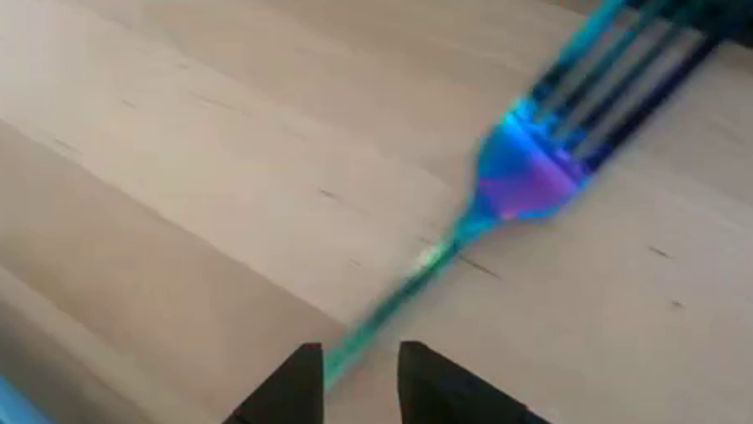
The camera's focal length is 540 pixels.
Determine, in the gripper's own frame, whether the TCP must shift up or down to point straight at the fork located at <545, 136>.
up
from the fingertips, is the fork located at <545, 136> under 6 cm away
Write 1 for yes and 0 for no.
0
